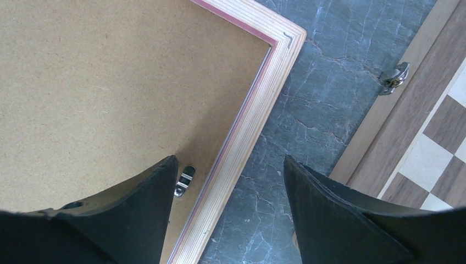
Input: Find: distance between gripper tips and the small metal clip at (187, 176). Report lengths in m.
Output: 0.033
